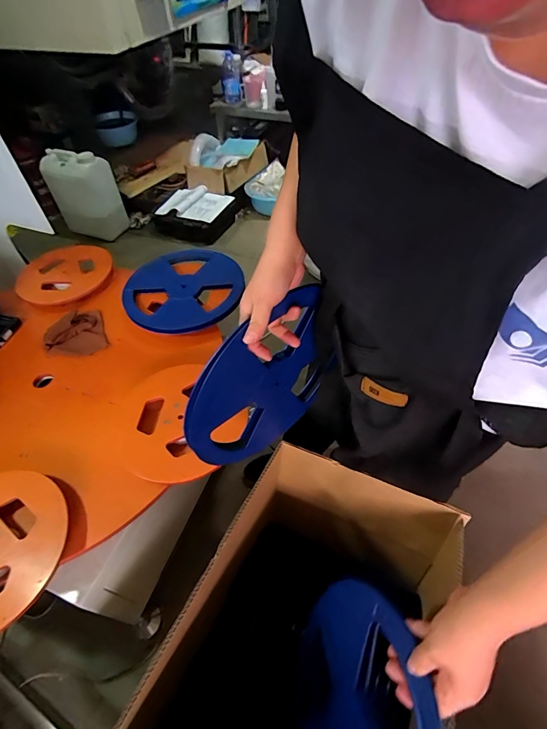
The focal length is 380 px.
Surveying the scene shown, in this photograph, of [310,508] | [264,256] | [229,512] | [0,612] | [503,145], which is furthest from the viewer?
[229,512]

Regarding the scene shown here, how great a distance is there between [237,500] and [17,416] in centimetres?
64.3

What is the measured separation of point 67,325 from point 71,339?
41 millimetres

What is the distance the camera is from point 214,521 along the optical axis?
3.630 ft

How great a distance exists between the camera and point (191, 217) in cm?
179.6

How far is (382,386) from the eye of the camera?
0.441 meters

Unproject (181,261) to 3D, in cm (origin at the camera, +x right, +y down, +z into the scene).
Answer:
(-25.7, -28.8, 105.5)

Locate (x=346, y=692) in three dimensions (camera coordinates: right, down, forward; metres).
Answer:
(0.087, 0.393, 0.460)

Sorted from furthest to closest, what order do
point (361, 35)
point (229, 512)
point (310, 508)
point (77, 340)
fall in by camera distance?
point (229, 512)
point (77, 340)
point (310, 508)
point (361, 35)

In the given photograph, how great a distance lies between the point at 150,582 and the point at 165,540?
9.5 cm

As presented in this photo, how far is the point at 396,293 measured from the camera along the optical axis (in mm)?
279

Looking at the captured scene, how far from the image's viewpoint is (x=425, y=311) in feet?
0.869

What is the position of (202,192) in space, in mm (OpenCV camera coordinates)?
(-349, -844, 1861)

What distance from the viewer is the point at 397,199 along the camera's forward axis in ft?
0.796

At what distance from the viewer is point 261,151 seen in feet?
6.529

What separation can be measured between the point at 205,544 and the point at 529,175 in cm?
112.1

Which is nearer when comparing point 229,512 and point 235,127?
point 229,512

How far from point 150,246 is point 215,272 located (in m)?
0.927

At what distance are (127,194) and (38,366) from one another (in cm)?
128.3

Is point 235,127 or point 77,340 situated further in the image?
point 235,127

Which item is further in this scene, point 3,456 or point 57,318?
point 57,318

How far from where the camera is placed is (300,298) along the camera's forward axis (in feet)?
1.658

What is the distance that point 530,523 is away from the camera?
3.605 feet
